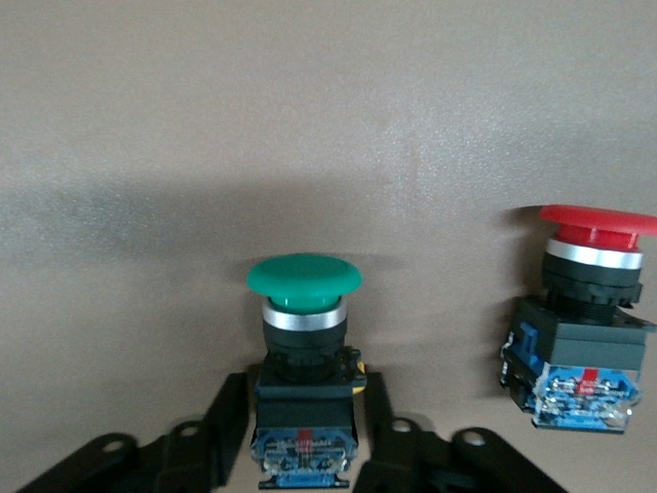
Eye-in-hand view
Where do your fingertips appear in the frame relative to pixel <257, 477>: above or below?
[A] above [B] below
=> A
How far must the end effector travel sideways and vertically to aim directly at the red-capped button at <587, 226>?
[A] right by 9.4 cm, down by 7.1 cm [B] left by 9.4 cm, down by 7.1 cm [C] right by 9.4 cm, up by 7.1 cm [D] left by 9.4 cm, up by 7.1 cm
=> C
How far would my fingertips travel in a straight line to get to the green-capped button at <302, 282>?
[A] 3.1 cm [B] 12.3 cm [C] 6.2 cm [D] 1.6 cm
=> C
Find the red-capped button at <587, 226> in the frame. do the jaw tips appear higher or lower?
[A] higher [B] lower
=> B
